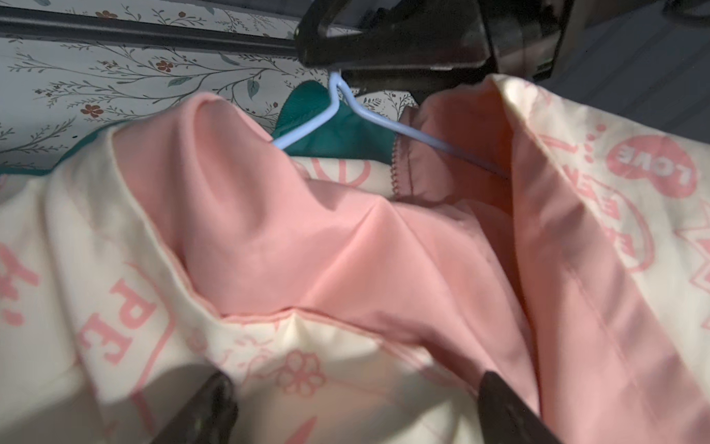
Question: Estimate the extra distance from the camera to the spot at (679, 188) compared with the spot at (147, 348). Round it. Don't use digits.
Answer: Two inches.

Question: Quick one: depth of the spot at (45, 146)? Round it. Don't use digits.
Answer: Ten inches.

Question: What's the depth of the spot at (418, 366) in this frame? Round it. Don't use digits.
Answer: Four inches.

